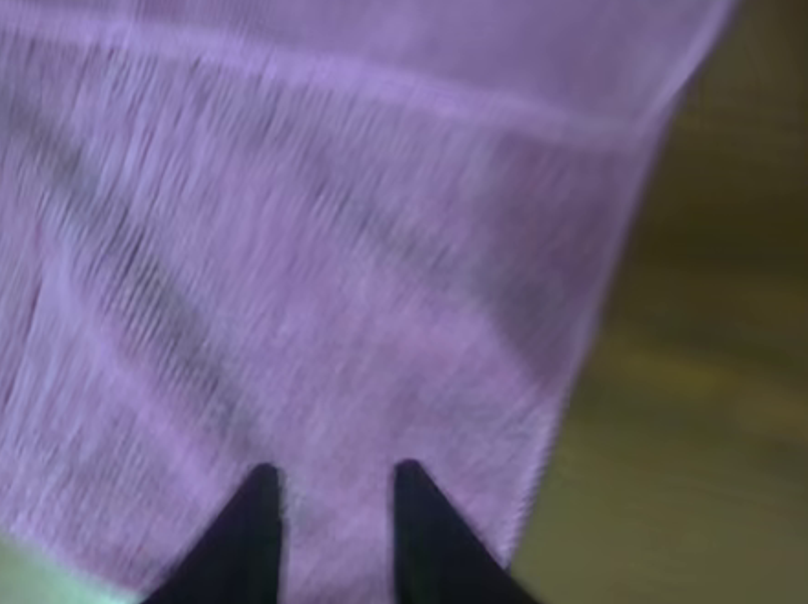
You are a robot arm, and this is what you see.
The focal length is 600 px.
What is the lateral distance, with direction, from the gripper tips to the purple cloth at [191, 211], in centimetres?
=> left: 4.6 cm
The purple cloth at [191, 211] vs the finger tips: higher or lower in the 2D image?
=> higher
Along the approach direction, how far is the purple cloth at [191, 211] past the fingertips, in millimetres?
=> about 114 mm
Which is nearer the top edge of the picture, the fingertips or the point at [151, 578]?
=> the fingertips
